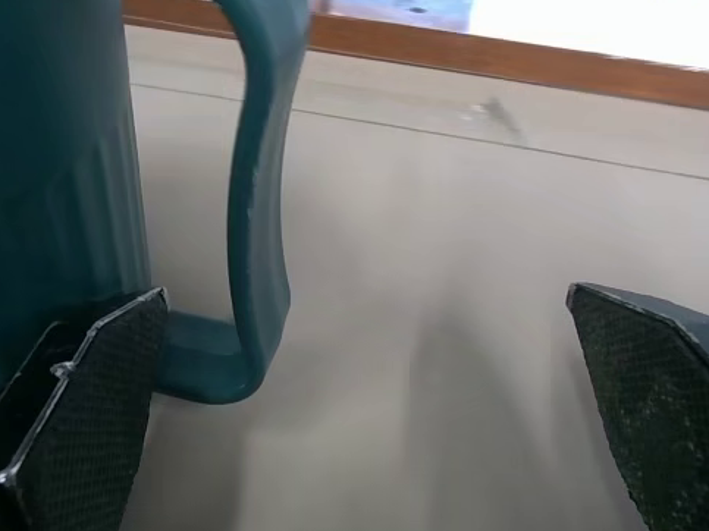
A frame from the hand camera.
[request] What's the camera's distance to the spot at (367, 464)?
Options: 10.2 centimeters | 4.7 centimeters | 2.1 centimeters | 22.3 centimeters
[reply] 10.2 centimeters
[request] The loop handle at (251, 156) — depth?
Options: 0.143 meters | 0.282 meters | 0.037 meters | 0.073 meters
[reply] 0.073 meters
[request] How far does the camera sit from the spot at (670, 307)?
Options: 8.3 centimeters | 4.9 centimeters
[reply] 8.3 centimeters
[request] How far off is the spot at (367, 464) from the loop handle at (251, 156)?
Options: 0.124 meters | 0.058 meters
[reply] 0.058 meters
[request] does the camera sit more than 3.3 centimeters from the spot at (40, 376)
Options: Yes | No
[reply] Yes
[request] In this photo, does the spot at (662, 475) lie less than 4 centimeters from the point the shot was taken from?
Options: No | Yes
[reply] No
